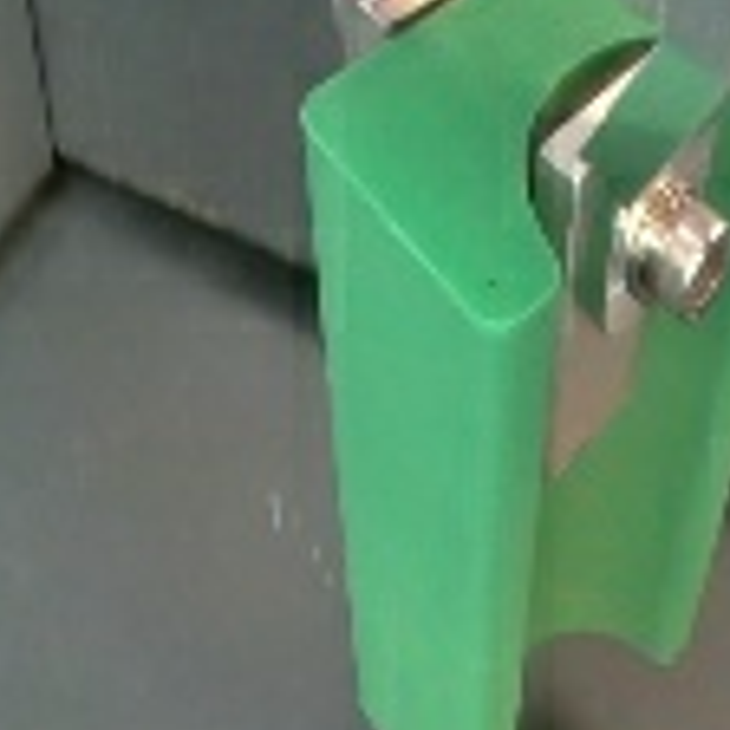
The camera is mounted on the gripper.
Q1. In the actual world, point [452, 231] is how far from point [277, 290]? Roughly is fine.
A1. 18cm

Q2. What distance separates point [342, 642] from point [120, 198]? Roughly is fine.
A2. 14cm

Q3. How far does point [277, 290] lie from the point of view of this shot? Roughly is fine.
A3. 30cm

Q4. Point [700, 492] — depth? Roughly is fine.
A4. 17cm

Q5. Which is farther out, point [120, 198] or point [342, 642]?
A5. point [120, 198]

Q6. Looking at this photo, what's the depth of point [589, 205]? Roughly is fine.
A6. 12cm

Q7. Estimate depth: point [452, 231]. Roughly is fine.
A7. 12cm

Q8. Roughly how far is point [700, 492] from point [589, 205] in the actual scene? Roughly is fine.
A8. 7cm

